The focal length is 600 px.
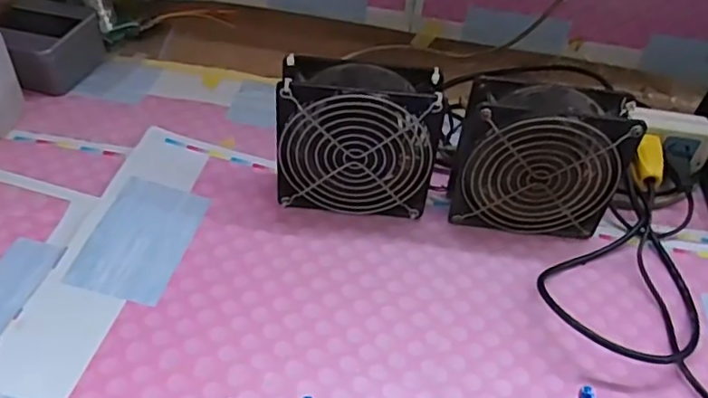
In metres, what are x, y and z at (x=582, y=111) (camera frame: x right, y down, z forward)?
(0.165, -0.063, 0.432)

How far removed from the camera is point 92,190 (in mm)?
493

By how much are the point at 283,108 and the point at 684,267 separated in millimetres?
340

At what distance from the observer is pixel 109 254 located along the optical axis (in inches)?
17.38

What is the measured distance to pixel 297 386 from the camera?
380 millimetres

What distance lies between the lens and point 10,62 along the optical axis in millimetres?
526

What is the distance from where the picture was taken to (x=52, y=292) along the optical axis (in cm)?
41.3

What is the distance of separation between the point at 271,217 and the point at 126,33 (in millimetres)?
313

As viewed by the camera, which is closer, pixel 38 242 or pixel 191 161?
pixel 38 242

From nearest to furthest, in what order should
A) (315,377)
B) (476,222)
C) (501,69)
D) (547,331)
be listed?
(315,377)
(547,331)
(476,222)
(501,69)

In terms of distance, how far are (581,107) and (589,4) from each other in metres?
0.233

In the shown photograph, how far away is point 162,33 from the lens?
0.660 metres

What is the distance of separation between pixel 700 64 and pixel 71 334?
2.133 ft

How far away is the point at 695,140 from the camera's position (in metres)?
0.534

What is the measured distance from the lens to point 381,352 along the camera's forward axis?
40.5 cm

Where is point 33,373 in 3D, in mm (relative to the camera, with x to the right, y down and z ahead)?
(-197, 107, 368)

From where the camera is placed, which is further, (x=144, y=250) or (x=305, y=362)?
(x=144, y=250)

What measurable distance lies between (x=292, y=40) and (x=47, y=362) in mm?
422

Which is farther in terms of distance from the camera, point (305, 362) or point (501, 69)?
point (501, 69)

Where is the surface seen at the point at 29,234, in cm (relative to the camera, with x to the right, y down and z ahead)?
(-24.5, 2.7, 45.3)

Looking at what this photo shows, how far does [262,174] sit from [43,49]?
0.237 meters

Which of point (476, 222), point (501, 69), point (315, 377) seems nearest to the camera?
point (315, 377)

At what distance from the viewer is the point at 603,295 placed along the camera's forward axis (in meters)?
0.454
